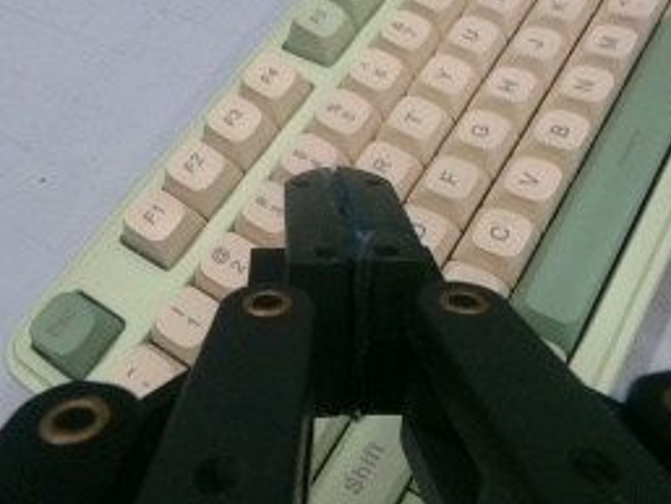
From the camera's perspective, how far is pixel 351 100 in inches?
6.70

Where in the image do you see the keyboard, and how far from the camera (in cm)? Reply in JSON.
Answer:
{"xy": [494, 84], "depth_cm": 17.2}

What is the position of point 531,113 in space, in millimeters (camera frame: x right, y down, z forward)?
(58, -41, 171)

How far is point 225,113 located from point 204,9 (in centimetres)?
11.4

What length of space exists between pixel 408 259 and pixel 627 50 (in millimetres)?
130

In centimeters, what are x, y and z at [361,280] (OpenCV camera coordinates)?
(0.4, 0.4, 8.6)

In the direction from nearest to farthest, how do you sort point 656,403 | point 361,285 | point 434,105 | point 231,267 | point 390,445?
point 656,403 → point 361,285 → point 390,445 → point 231,267 → point 434,105

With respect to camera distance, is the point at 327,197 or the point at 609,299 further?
the point at 609,299

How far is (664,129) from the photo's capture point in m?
0.160

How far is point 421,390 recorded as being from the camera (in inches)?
3.28

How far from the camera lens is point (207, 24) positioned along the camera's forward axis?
250 mm

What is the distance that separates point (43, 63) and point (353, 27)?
0.155 meters

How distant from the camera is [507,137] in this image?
0.163 metres

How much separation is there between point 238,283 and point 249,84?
0.213 ft

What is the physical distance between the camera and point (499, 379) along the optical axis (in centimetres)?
6.5

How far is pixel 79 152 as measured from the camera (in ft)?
0.733

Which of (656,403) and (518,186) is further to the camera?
(518,186)

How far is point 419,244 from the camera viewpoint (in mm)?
91
